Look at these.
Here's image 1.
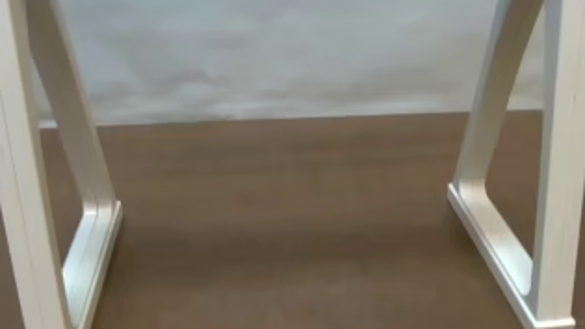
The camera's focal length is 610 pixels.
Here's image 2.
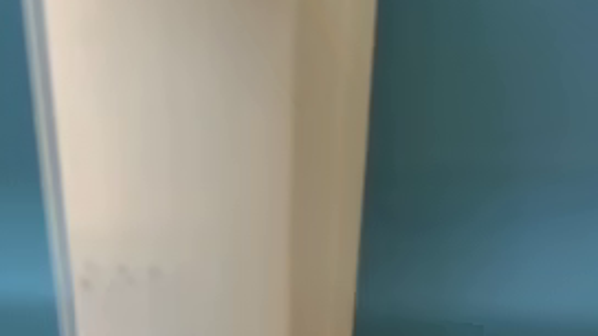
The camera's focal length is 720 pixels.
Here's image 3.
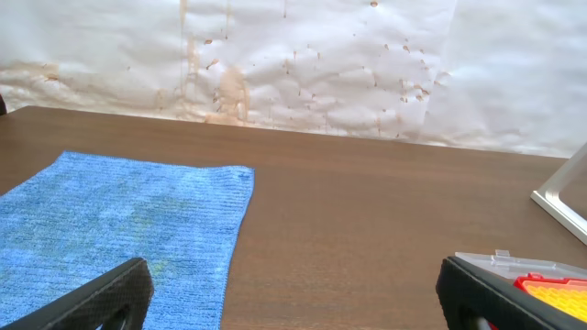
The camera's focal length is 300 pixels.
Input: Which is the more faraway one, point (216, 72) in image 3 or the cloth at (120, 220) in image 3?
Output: Point (216, 72) in image 3
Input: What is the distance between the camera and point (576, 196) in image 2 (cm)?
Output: 8.2 centimetres
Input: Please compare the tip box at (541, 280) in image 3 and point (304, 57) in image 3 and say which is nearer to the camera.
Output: The tip box at (541, 280) in image 3
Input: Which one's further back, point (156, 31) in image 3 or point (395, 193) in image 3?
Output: Point (156, 31) in image 3
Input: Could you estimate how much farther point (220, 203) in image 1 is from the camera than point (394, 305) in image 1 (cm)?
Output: 11.7 centimetres
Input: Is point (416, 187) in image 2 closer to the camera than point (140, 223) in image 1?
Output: Yes
